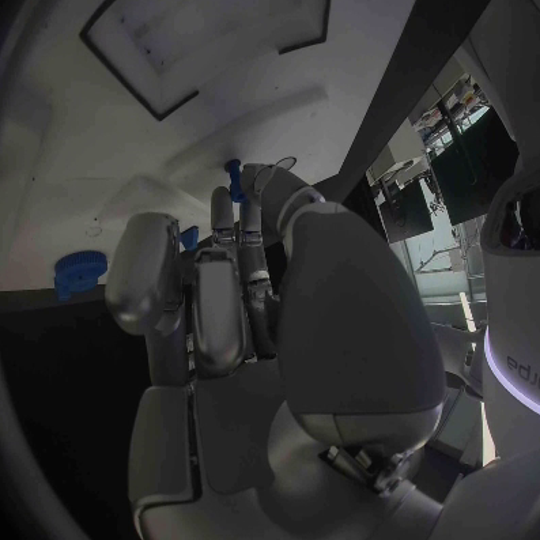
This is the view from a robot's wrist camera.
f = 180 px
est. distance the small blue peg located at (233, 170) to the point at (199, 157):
0.026m
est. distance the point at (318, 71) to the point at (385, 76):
0.064m
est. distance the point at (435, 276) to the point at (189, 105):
4.383m
